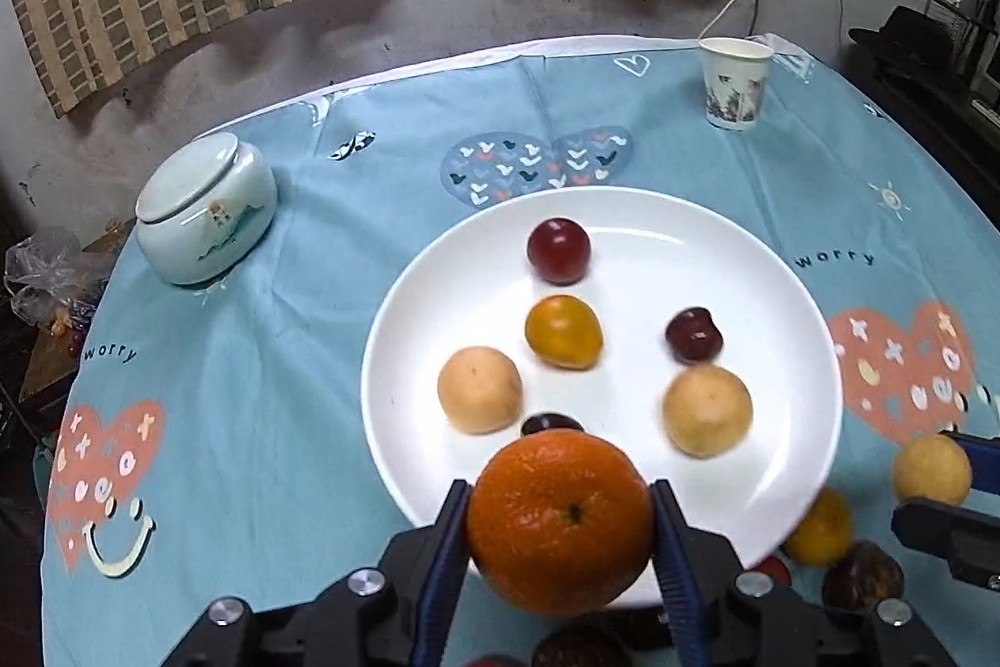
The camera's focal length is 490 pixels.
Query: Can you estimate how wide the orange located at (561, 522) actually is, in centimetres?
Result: 4.0
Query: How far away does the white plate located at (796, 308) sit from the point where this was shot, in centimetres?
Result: 25.9
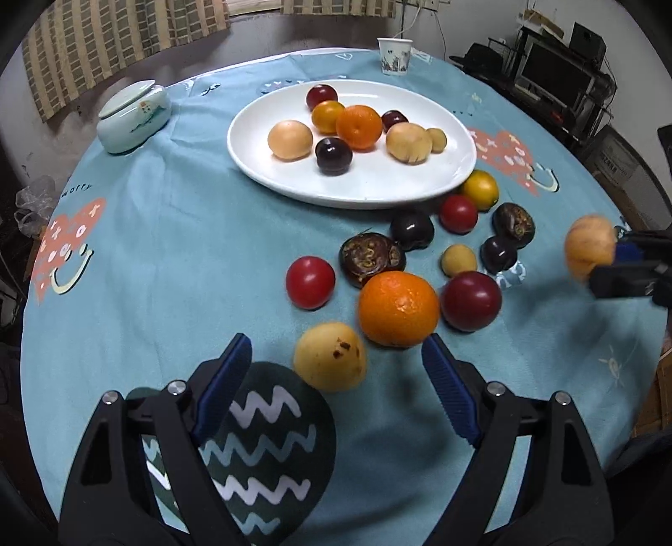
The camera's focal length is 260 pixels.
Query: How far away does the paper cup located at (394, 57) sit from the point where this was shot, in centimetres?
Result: 37.0
